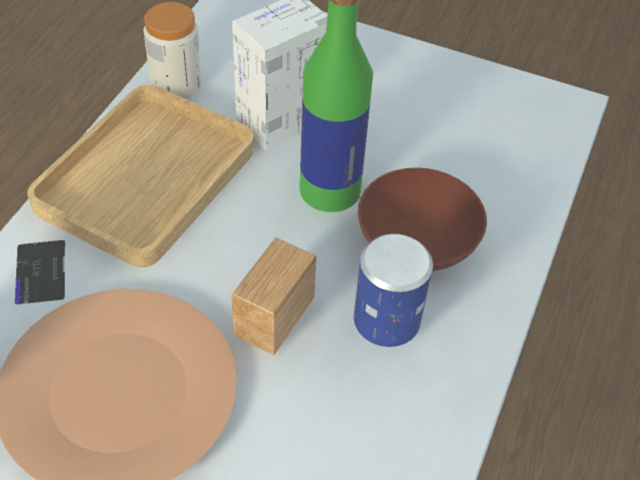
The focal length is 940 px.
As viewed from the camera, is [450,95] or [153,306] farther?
[450,95]

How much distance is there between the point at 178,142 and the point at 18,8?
1379 millimetres

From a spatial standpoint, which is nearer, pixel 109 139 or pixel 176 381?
pixel 176 381

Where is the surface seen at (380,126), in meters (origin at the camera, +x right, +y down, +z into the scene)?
(0.080, -0.149, 1.230)

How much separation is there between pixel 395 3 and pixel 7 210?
3.684 feet

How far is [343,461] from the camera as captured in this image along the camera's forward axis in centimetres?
92.5

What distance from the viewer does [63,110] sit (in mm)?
2129

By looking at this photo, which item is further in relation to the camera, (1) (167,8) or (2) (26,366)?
(1) (167,8)

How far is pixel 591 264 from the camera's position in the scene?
190.2cm

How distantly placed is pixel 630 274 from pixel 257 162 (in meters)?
1.01

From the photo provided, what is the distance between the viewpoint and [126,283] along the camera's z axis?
3.452 ft

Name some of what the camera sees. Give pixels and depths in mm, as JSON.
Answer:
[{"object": "tray", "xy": [142, 174], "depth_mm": 1155}, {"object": "can", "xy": [392, 289], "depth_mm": 928}]

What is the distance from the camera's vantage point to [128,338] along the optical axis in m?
1.00

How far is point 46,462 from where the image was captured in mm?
898

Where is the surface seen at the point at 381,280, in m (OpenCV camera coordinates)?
(0.061, 0.040, 0.931)

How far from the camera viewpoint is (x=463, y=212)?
1110 mm

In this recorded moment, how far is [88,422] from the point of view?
36.87 inches

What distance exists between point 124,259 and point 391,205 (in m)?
0.32
